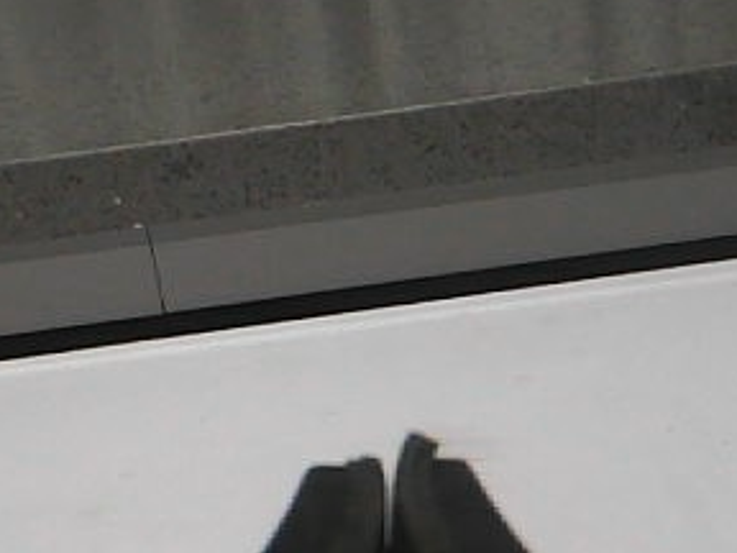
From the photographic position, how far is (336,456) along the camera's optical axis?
18.88 inches

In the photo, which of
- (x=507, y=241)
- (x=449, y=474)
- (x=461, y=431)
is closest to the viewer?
(x=449, y=474)

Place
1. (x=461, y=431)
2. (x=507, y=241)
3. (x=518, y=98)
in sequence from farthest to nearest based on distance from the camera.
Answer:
(x=507, y=241)
(x=518, y=98)
(x=461, y=431)

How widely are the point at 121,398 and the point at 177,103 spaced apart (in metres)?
0.148

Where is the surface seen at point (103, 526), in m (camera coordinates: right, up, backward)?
(-0.096, -0.090, -0.460)

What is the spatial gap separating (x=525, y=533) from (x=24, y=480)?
0.657 feet

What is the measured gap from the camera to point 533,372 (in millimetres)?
516

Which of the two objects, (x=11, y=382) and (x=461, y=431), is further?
(x=11, y=382)

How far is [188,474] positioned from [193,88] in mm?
220

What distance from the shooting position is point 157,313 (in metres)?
0.595

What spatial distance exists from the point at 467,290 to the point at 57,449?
20.2 centimetres

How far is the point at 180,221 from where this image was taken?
22.42 inches

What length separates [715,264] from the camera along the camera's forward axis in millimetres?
582

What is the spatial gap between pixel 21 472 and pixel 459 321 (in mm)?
198

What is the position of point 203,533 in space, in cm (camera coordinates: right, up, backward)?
(-5.8, -9.1, -44.7)

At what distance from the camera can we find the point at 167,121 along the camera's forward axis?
57.7cm

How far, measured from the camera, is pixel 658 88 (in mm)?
545

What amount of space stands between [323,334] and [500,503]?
15.8 centimetres

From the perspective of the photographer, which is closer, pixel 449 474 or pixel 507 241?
pixel 449 474

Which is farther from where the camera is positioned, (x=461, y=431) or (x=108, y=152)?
(x=108, y=152)

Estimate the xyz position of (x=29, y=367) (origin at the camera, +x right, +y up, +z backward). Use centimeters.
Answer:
(-15.5, -4.2, -58.0)

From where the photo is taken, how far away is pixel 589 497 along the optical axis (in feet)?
1.429

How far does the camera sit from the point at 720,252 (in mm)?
594
